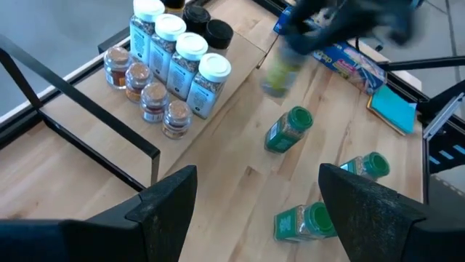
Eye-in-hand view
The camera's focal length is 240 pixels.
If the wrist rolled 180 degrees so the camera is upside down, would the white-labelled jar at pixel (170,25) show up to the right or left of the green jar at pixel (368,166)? right
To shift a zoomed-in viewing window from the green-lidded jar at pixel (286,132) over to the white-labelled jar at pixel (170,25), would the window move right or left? left
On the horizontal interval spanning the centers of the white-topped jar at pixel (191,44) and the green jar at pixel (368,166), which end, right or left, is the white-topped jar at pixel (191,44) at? left
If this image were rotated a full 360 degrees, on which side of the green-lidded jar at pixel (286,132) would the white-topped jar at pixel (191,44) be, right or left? left
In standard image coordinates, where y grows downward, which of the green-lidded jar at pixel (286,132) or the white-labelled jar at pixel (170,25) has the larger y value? the green-lidded jar
